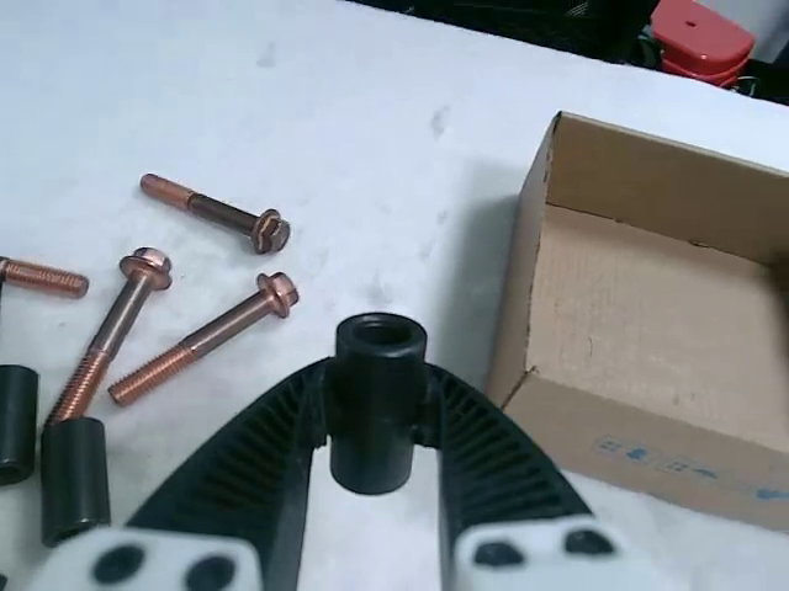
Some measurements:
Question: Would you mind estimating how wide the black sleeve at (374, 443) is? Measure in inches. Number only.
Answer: 1.0

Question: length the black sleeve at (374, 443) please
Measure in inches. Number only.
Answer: 1.6

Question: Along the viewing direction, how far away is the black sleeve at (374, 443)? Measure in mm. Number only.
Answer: 121

